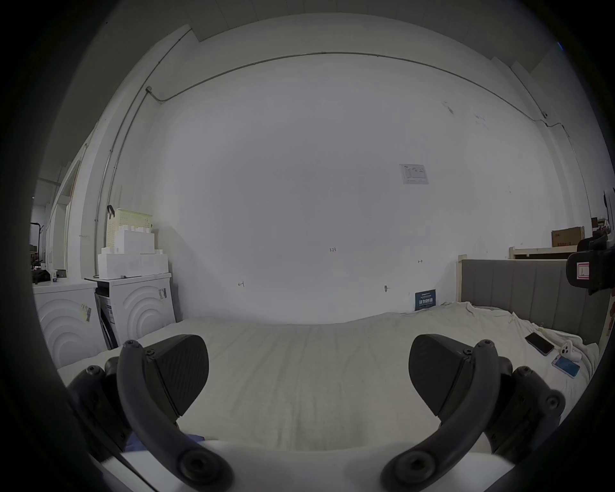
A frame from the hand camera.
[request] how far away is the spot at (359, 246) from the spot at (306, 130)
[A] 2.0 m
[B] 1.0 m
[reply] [B]
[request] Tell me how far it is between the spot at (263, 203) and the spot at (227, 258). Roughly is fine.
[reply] 0.5 m
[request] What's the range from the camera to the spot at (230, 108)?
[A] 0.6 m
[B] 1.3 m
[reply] [B]
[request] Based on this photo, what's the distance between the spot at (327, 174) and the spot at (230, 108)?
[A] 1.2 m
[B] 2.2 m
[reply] [A]
